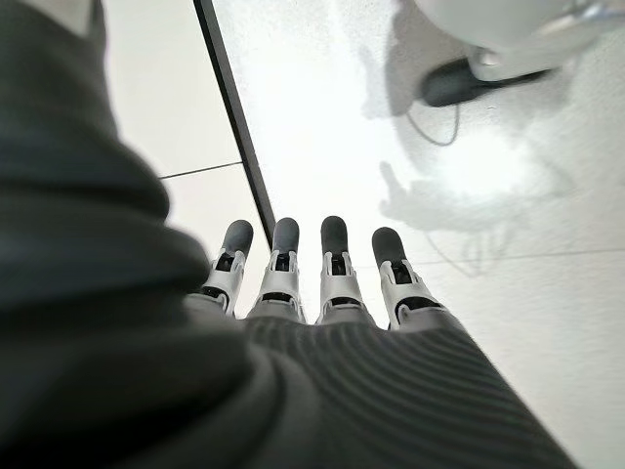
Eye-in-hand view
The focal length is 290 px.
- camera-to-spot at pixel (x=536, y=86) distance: 438 millimetres
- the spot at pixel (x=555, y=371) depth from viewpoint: 542 millimetres
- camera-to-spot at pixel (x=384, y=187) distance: 577 millimetres
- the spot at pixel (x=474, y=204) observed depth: 517 millimetres
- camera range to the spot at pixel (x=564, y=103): 432 millimetres
